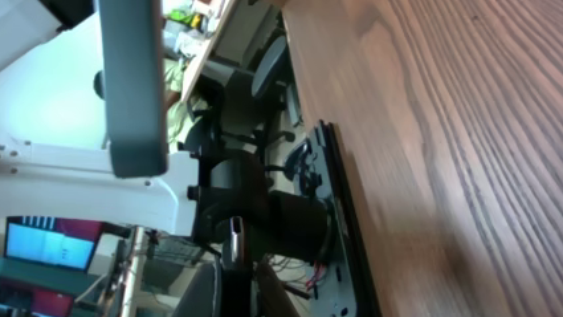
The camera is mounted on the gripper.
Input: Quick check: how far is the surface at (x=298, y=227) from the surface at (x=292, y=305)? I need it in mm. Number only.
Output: 348
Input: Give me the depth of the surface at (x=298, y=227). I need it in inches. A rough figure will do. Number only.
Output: 17
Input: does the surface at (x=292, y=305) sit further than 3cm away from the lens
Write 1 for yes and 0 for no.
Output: 1
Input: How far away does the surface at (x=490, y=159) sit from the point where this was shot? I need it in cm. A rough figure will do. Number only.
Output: 32
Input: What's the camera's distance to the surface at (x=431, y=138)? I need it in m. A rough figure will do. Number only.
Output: 0.38
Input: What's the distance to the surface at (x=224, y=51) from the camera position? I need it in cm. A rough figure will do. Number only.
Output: 221
